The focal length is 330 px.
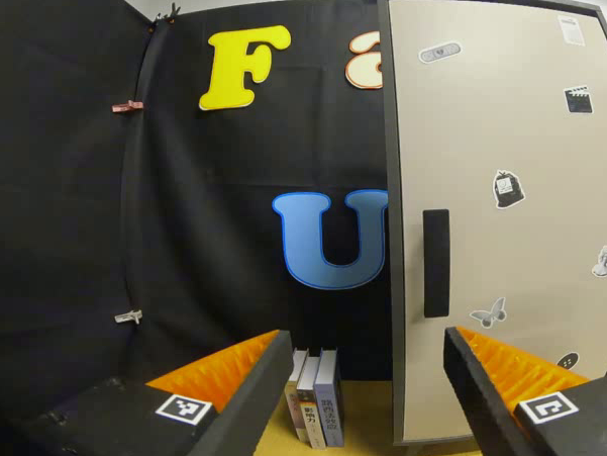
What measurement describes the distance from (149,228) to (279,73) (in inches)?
26.02

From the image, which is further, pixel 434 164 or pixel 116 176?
pixel 116 176

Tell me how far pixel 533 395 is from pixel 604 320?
0.45 m

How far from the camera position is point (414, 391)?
1.316 feet

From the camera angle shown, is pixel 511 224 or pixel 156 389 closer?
pixel 156 389

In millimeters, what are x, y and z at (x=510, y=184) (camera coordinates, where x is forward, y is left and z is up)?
(337, -254, 54)

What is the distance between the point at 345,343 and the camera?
0.89m

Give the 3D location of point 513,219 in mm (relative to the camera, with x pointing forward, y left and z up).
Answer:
(341, -259, 3)

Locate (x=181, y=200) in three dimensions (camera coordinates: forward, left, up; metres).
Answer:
(0.919, 0.368, 0.079)

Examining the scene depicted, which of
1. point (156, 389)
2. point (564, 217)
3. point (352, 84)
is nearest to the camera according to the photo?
point (156, 389)

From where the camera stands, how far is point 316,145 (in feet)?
2.79

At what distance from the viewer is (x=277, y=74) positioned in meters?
0.85

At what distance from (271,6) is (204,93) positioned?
0.40m

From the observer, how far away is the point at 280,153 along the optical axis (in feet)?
2.85

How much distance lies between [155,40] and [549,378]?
4.278 ft

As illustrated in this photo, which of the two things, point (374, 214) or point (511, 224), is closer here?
point (511, 224)

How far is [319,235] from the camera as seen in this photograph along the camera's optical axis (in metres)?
0.86

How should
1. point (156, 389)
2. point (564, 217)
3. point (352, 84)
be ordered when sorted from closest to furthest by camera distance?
point (156, 389) < point (564, 217) < point (352, 84)

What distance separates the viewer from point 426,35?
33.9cm

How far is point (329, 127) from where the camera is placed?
841 millimetres

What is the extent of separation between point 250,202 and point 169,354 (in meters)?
0.68

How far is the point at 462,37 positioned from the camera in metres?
0.33

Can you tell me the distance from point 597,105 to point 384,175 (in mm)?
583
